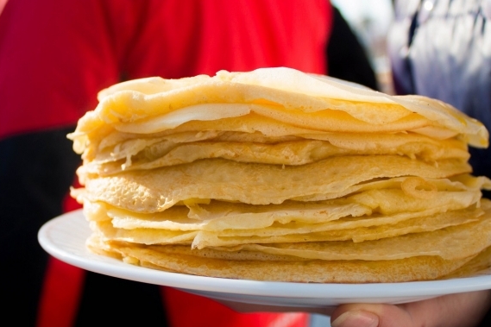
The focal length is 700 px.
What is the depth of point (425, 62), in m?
0.446
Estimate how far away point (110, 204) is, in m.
0.349
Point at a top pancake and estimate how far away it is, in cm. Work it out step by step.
Pixel: (267, 102)
Edge pixels: (88, 112), (485, 129)
Size in the image = √((485 - 88)² + (129 - 112)²) = 397 px
True size ≈ 18.5 cm
Depth = focal length × true size / size in the image = 700 × 18.5 / 397 = 32.6 cm
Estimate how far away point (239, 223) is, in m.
0.313
